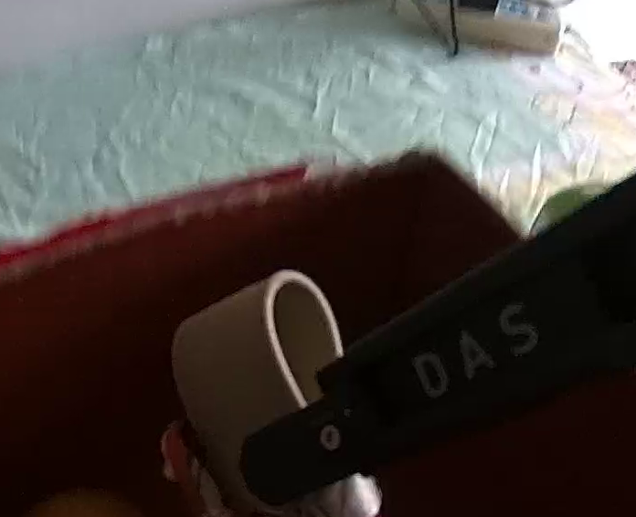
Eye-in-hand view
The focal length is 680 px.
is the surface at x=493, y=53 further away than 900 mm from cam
No
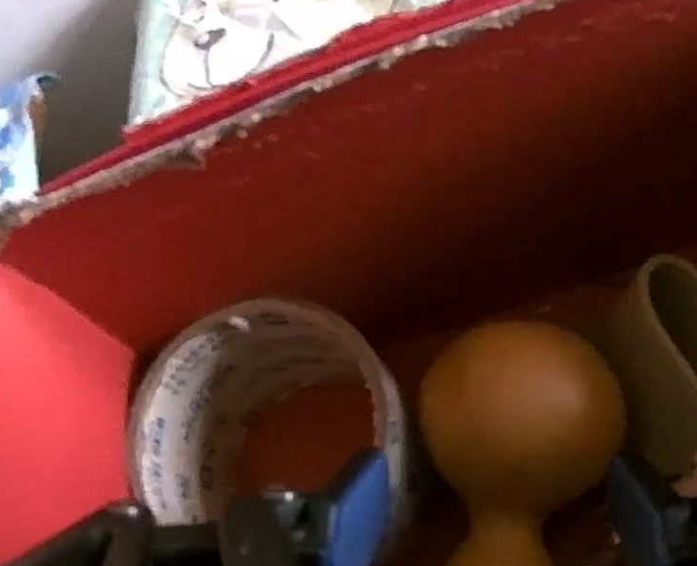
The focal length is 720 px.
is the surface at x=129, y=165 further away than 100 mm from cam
Yes
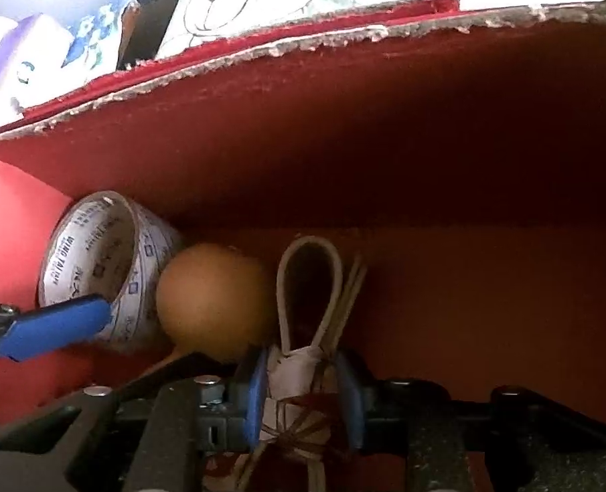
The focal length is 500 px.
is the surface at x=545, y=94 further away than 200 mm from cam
No
